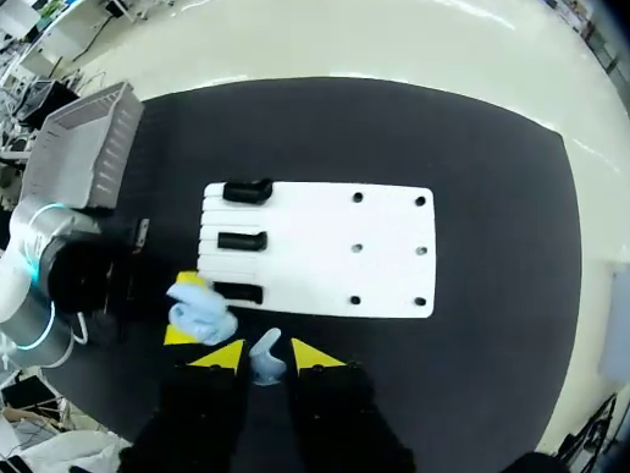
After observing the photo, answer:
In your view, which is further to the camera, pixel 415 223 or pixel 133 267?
pixel 415 223

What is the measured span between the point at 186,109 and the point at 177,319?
35.5 centimetres

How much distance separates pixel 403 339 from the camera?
284 millimetres

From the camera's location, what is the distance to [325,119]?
0.336m

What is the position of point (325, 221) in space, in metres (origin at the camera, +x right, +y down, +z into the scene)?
(0.012, -0.017, 0.306)

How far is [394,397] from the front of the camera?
271 millimetres

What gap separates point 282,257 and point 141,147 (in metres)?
0.319

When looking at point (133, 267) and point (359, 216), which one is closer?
point (133, 267)

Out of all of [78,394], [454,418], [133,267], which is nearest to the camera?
[133,267]

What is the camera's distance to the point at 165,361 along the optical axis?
0.290 metres

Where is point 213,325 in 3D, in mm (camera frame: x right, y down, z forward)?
(-71, 63, 165)

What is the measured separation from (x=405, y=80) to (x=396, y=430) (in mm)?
1481

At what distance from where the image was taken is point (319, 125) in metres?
0.335

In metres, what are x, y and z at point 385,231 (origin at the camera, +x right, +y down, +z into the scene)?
(0.084, -0.006, 0.301)

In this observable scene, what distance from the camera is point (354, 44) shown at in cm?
123.4

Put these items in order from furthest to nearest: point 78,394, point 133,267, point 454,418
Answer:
point 78,394 → point 454,418 → point 133,267

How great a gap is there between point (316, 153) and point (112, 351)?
17.39 inches

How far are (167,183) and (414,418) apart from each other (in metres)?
0.485

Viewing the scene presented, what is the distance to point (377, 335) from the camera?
0.939 feet

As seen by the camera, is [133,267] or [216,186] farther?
[216,186]

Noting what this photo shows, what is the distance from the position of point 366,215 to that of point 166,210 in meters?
0.275

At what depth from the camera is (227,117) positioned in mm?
348

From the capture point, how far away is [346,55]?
1222 mm
